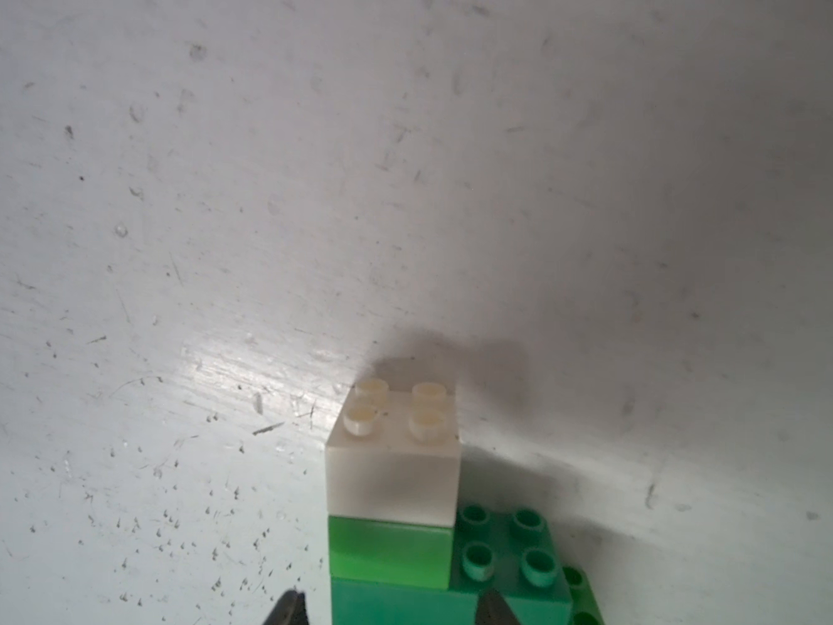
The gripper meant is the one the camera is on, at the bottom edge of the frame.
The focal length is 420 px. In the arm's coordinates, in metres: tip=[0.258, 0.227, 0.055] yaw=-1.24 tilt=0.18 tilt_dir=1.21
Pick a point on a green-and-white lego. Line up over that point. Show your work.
Green-and-white lego: at (389, 553)
Where the gripper would land: (401, 563)
Offset right in the image ≈ -0.003 m
Offset up in the image ≈ 0.002 m
Image right, in the arm's axes = (cos(yaw), sin(yaw)) = (cos(-1.24), sin(-1.24)) = (0.325, -0.946)
Image up, in the arm's axes = (-sin(yaw), cos(yaw)) = (0.946, 0.325)
Move = offset right * image right + offset up * image up = -0.003 * (0.325, -0.946) + 0.002 * (0.946, 0.325) = (0.001, 0.003) m
New position = tip + move = (0.258, 0.227) + (0.001, 0.003) = (0.259, 0.230) m
Length of the move = sqrt(0.001^2 + 0.003^2) = 0.003 m
Lined up already (within 0.02 m)? 0.003 < 0.02, so yes
